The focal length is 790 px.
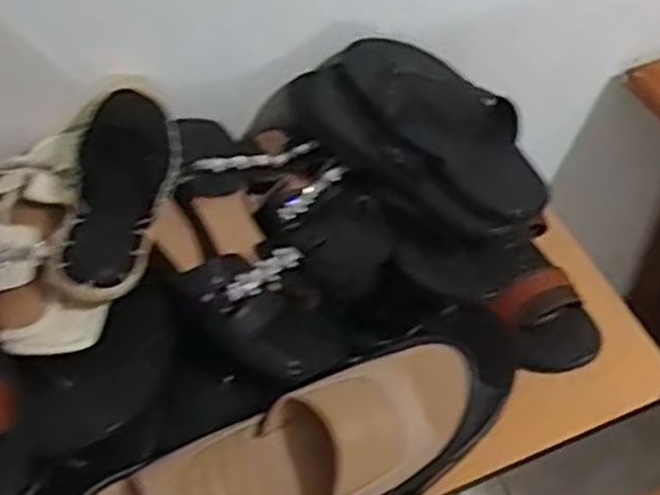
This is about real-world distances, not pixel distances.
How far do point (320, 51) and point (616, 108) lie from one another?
0.467m

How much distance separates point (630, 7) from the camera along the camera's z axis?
3.352ft

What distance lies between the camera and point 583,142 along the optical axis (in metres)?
1.128

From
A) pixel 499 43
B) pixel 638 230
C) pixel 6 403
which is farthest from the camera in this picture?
pixel 638 230

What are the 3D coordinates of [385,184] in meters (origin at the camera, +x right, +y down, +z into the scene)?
(0.052, -0.058, 0.724)

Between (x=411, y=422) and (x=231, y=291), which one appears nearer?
(x=411, y=422)

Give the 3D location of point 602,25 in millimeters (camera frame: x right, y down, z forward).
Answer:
(370, -302, 1031)

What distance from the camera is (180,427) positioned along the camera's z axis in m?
0.715

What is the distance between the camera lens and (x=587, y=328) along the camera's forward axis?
754mm

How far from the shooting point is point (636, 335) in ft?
2.470

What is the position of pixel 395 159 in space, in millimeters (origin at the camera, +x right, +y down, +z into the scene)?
(61, -80, 717)

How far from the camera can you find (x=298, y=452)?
0.645 metres

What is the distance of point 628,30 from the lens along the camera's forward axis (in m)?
1.037

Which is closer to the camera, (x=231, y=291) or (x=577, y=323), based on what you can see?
(x=231, y=291)

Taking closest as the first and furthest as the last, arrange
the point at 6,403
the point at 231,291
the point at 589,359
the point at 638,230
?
the point at 6,403 → the point at 231,291 → the point at 589,359 → the point at 638,230

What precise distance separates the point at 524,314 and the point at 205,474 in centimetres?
32.8

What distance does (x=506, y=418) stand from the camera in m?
0.727

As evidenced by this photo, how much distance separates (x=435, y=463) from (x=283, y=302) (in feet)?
0.614

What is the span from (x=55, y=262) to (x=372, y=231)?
0.264 meters

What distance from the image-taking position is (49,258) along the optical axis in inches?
26.87

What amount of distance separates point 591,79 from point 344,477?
725 mm

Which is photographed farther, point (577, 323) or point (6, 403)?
point (577, 323)

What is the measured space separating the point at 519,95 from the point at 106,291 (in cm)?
64.5
